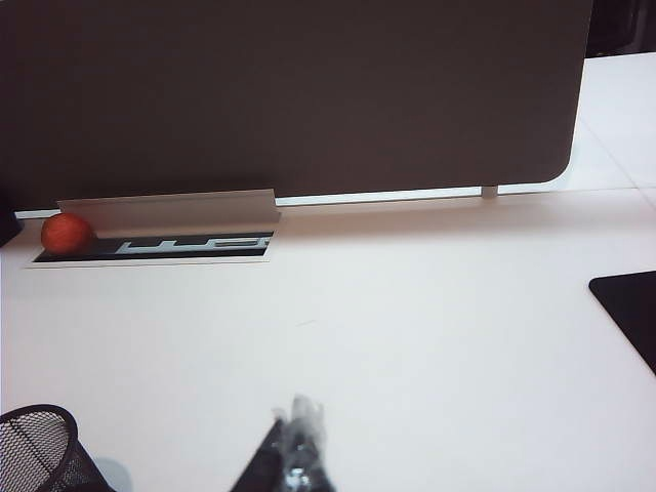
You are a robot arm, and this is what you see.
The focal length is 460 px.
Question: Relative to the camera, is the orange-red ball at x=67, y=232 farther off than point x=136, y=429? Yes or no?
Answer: yes

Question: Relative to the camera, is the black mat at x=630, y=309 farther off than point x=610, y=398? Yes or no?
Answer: yes

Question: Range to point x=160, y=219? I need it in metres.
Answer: 0.749 m

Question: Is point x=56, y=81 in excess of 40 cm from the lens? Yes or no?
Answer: yes

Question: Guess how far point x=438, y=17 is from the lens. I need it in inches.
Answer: 22.1 in

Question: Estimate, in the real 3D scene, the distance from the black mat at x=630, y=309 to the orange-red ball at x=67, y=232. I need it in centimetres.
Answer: 74.8 cm

